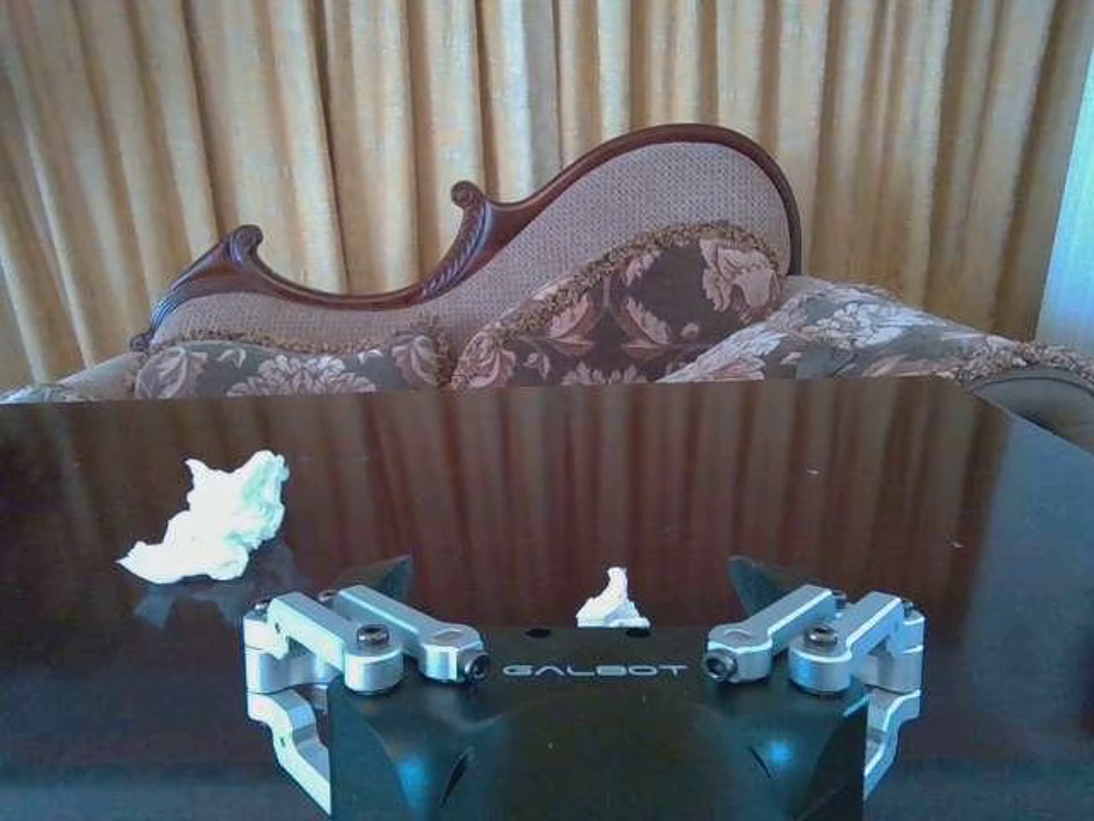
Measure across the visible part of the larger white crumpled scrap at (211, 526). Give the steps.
Physical size ~ 6.7 cm
Edge pixels: (174, 581), (263, 450)
Size in pixels = sqrt((263 - 174)**2 + (581 - 450)**2) = 158 px
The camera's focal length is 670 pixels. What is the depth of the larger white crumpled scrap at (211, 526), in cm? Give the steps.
Depth = focal length * physical size / size in pixels = 670 * 6.7 / 158 = 28.4 cm
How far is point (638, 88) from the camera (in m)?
2.04
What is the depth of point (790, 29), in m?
1.97
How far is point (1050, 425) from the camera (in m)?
0.84
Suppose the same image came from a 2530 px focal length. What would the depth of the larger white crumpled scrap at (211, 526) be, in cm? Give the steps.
Depth = focal length * physical size / size in pixels = 2530 * 6.7 / 158 = 107.3 cm
